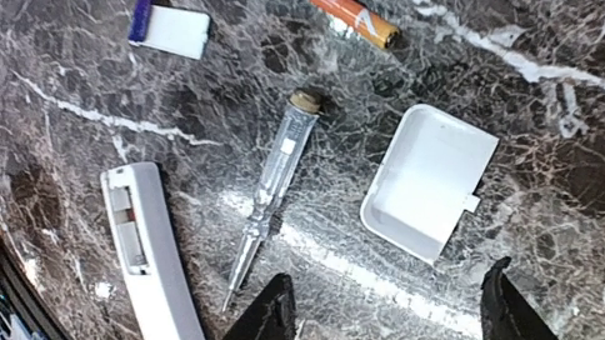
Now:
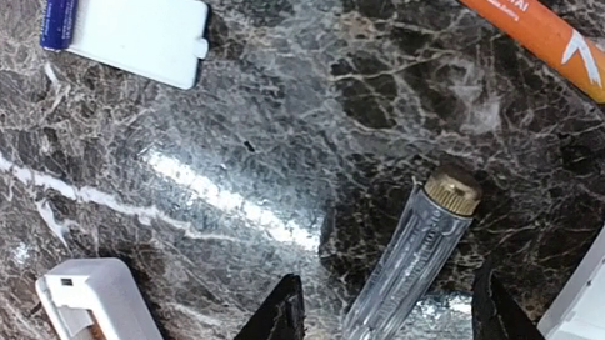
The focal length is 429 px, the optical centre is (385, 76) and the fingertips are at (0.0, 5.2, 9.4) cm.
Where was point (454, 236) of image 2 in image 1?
[306, 126]
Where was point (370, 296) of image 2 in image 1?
[267, 169]
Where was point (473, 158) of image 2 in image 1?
[324, 87]
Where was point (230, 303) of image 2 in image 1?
[207, 186]
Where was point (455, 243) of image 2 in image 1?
[307, 131]
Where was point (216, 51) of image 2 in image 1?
[212, 39]
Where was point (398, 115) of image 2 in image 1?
[288, 65]
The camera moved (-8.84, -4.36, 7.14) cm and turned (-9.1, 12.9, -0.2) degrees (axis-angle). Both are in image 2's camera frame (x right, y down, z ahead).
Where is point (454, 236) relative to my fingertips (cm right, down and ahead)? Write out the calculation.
In image 1: (306, 126)
Lens distortion: small
Without the rotation = (306, 126) rotated by (9.1, -12.9, 0.2) degrees = (201, 58)
Disparity in x = 201 - 454 = -253 px
Pixels from centre = 201 - 385 = -184 px
Depth = (focal length * move right - pixels from centre * move ahead) / disparity = (429 * (-8.84) - (-184) * 7.14) / (-253) = (-3792.36 - (-1313.76)) / (-253) = -2478.6 / (-253) = 9.8 cm
Right of the camera ~ 1.7 cm
Down from the camera ~ 3.9 cm
From the fingertips = (right, down, depth) - fingertips = (1.7, 3.9, 9.8) - (0.0, 5.2, 9.4) = (1.7, -1.3, 0.4) cm
Would the fingertips close on that exact spot? maybe
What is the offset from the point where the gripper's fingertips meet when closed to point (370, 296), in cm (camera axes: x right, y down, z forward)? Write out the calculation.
In image 1: (267, 169)
Lens distortion: large, but it mostly cancels out here
Without the rotation = (267, 169) rotated by (9.1, -12.9, 0.2) degrees = (158, 104)
Disparity in x = 158 - 370 = -212 px
Pixels from centre = 158 - 385 = -227 px
Depth = (focal length * move right - pixels from centre * move ahead) / disparity = (429 * (-8.84) - (-227) * 7.14) / (-212) = (-3792.36 - (-1620.78)) / (-212) = -2171.58 / (-212) = 10.2 cm
Right of the camera ~ -0.4 cm
Down from the camera ~ 5.8 cm
From the fingertips = (right, down, depth) - fingertips = (-0.4, 5.8, 10.2) - (0.0, 5.2, 9.4) = (-0.4, 0.6, 0.8) cm
Would the fingertips close on that exact spot? maybe
